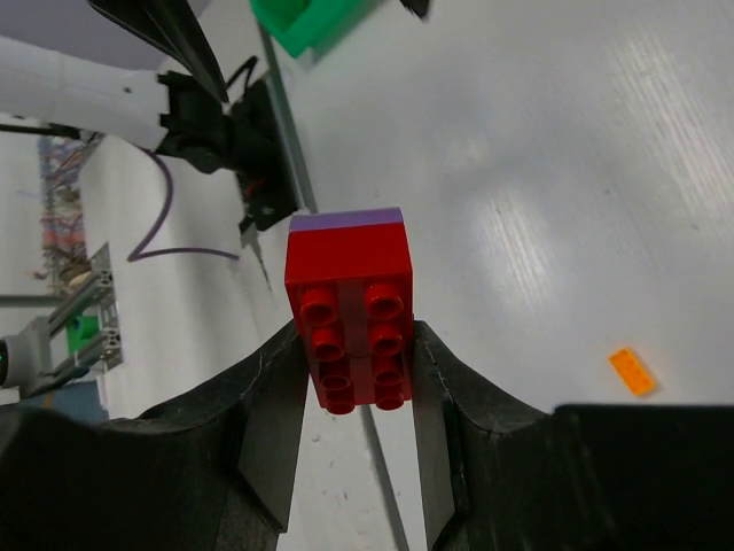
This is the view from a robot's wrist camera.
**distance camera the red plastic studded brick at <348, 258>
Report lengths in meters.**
0.114

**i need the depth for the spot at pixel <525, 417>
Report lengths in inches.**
2.8

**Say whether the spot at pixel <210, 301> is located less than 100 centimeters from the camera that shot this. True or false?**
True.

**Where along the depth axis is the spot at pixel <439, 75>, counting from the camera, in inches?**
17.4

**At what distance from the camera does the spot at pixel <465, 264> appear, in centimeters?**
41.2

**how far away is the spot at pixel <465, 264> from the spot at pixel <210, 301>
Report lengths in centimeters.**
41.1

